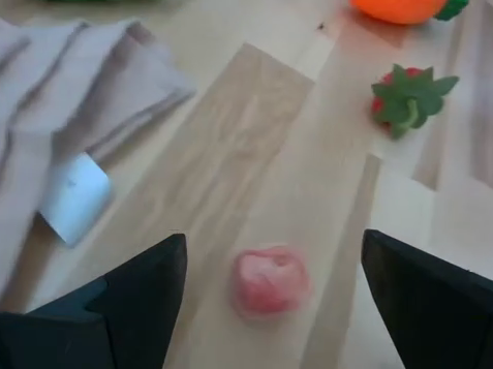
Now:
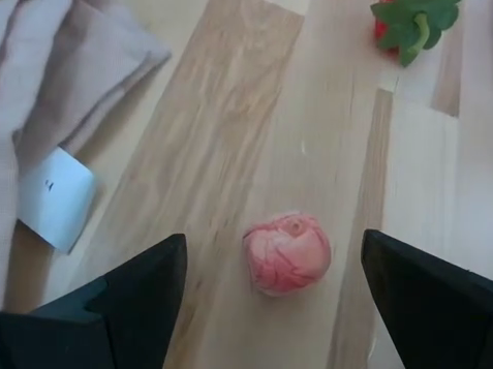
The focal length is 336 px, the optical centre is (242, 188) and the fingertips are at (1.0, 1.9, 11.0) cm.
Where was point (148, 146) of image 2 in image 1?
[161, 166]
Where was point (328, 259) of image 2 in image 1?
[306, 292]
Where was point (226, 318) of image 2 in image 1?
[207, 333]
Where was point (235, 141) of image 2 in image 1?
[238, 175]
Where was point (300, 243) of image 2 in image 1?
[284, 272]
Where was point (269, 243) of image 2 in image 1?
[258, 268]
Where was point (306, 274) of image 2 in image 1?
[285, 300]
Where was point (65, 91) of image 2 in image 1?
[100, 107]
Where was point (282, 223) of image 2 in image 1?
[271, 252]
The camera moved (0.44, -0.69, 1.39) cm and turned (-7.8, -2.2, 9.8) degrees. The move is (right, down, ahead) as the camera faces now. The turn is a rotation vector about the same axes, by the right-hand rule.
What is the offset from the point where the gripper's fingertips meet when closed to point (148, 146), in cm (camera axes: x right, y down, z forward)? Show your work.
Same point in image 1: (161, 166)
Lens distortion: small
Without the rotation = (161, 166) rotated by (7.8, 2.2, -9.8) degrees = (167, 133)
Disparity in x = 167 - 148 = 19 px
Pixels from centre = 167 - 242 = -75 px
Depth = (focal length · move right - pixels from centre · move ahead) / disparity = (336 · 0.44 - (-75) · 1.39) / 19 = (147.84 - (-104.25)) / 19 = 252.09 / 19 = 13.3 cm
Right of the camera = (x - centre x) · depth / focal length = (148 - 242) · 13.3 / 336 = -3.7 cm
Down from the camera = (y - centre y) · depth / focal length = (146 - 188) · 13.3 / 336 = -1.7 cm
From the fingertips = (right, down, depth) - fingertips = (-3.7, -1.7, 13.3) - (1.0, 1.9, 11.0) = (-4.7, -3.6, 2.3) cm
Between the fingers? no
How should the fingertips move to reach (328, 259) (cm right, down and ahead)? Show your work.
Same point in image 1: (306, 292)
Lens distortion: small
Without the rotation = (306, 292) rotated by (7.8, 2.2, -9.8) degrees = (330, 231)
Disparity in y = 231 - 259 = -28 px
Pixels from centre = 231 - 188 = 43 px
Depth = (focal length · move down - pixels from centre · move ahead) / disparity = (336 · (-0.69) - 43 · 1.39) / (-28) = (-231.84 - 59.77) / (-28) = -291.61 / (-28) = 10.4 cm
Right of the camera = (x - centre x) · depth / focal length = (328 - 242) · 10.4 / 336 = 2.7 cm
Down from the camera = (y - centre y) · depth / focal length = (259 - 188) · 10.4 / 336 = 2.2 cm
From the fingertips = (right, down, depth) - fingertips = (2.7, 2.2, 10.4) - (1.0, 1.9, 11.0) = (1.7, 0.3, -0.6) cm
Between the fingers? yes
